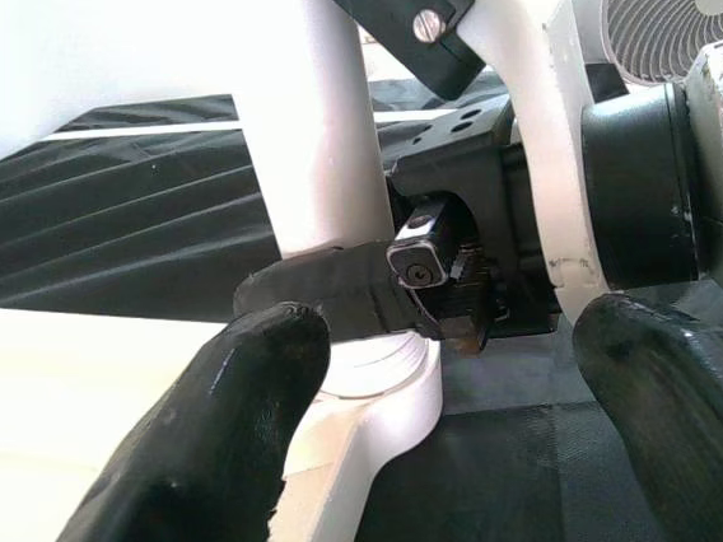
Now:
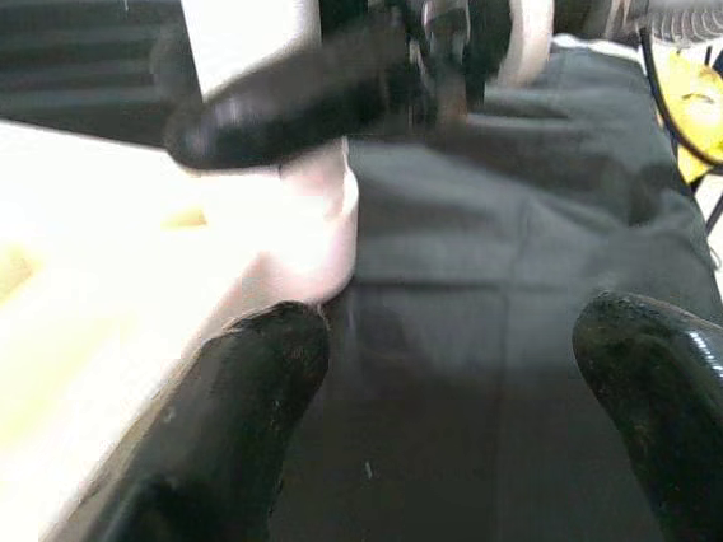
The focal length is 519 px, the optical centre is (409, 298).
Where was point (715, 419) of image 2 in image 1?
on the gripper
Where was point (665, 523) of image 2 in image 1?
on the gripper
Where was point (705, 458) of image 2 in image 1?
on the gripper
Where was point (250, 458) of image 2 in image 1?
on the gripper
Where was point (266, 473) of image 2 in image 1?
on the gripper
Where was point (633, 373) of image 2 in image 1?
on the gripper
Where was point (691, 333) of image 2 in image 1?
on the gripper
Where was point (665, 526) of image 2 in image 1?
on the gripper
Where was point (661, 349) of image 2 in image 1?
on the gripper
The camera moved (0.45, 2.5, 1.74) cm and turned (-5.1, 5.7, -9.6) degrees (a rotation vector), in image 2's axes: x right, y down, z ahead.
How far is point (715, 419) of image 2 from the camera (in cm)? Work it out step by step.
In image 1: it moves with the camera, so can't triangulate
Depth by eye: about 6.3 cm
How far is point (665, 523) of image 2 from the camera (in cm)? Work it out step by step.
In image 1: it moves with the camera, so can't triangulate
Depth by eye: about 6.9 cm
